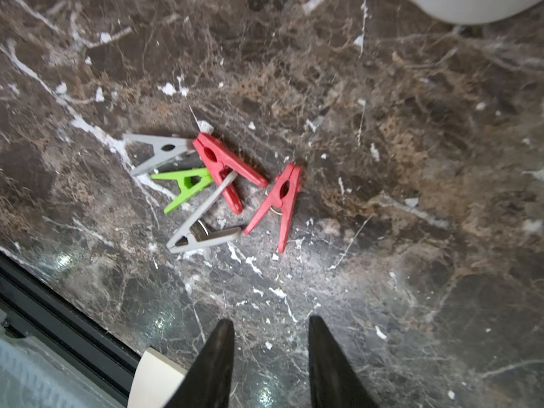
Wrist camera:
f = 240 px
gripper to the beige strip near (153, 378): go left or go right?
Left.

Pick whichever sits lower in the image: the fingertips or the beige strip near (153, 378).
The beige strip near (153, 378).

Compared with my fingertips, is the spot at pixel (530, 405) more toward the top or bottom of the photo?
Bottom.

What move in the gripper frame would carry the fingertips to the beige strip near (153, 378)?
Left: 10.7 centimetres / down: 14.6 centimetres / forward: 5.9 centimetres.

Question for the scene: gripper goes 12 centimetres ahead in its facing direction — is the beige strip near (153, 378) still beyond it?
No.

